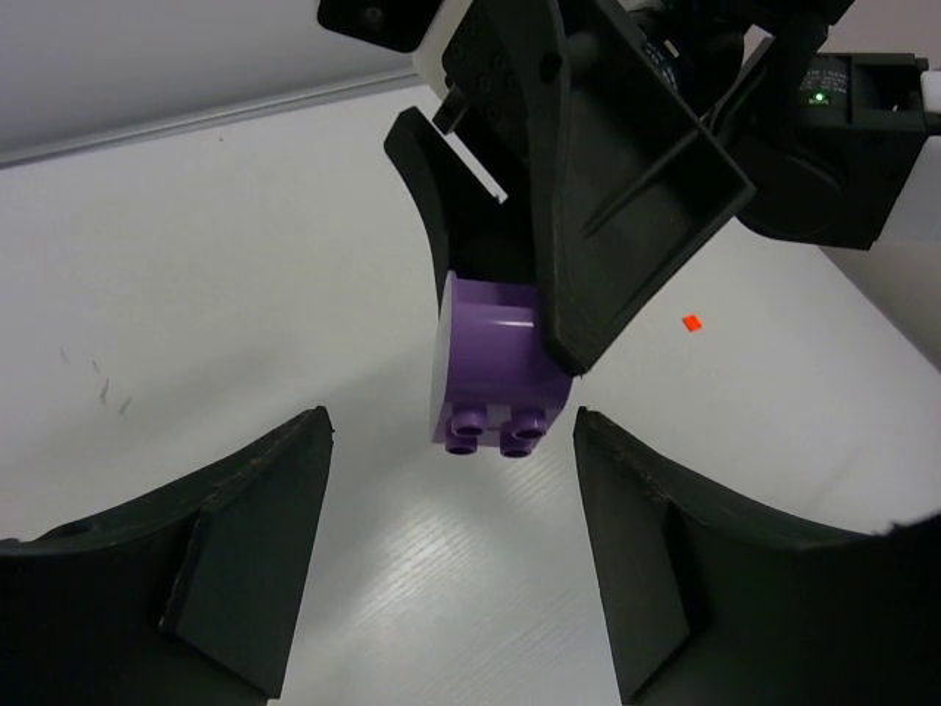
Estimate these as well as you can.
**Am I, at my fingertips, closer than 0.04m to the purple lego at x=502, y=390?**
Yep

